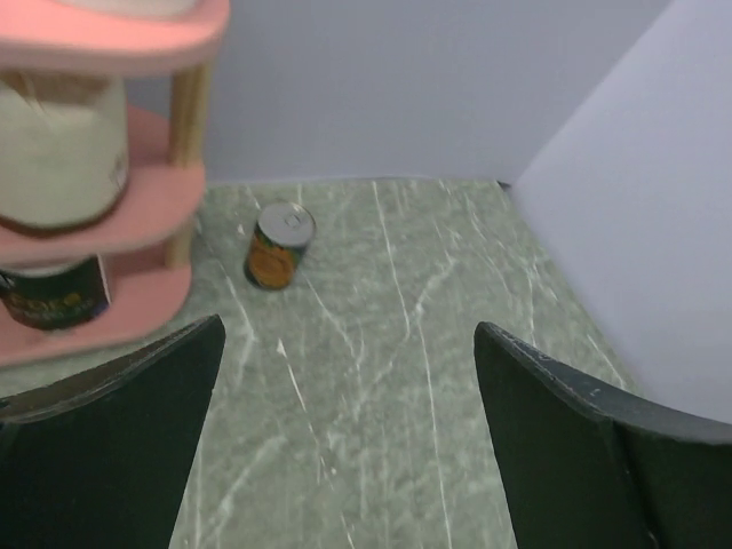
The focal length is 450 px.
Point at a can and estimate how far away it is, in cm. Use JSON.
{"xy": [283, 235], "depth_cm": 54.2}
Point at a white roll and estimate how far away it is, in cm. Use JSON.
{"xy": [64, 165], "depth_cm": 29.4}
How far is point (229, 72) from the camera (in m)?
0.55
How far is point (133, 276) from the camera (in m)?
0.52
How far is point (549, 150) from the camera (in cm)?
93.3
